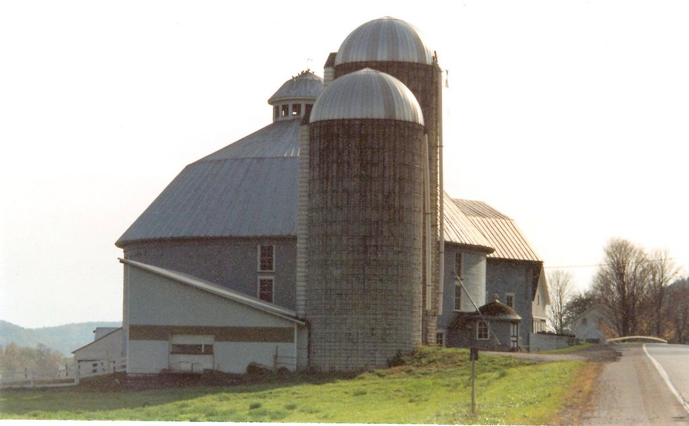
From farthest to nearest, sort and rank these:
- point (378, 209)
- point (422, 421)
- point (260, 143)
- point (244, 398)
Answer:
point (260, 143) → point (378, 209) → point (244, 398) → point (422, 421)

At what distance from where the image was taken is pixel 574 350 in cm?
5609

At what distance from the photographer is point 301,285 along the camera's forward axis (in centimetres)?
5191

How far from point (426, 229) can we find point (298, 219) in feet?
18.6

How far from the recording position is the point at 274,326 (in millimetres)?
50781

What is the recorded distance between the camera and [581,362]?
151ft

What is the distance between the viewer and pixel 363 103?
50.8 meters

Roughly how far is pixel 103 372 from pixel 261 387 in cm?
939

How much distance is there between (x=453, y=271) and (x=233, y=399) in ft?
75.2

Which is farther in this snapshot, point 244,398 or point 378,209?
point 378,209

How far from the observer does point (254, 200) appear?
206 feet

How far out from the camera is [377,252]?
49844 millimetres

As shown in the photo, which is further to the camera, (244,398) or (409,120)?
(409,120)

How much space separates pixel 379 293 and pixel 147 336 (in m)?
9.25

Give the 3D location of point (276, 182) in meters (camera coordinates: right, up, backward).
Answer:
(-3.33, 1.51, -63.78)

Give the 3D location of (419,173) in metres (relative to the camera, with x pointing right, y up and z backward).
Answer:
(2.96, 1.54, -51.66)

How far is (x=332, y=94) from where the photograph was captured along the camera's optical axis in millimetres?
51750

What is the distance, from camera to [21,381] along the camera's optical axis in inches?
1956

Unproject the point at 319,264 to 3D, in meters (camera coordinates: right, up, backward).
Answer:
(-0.95, -1.97, -50.50)

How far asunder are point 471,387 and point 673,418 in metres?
10.8

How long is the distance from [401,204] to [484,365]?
7.45 metres

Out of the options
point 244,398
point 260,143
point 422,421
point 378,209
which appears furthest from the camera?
point 260,143
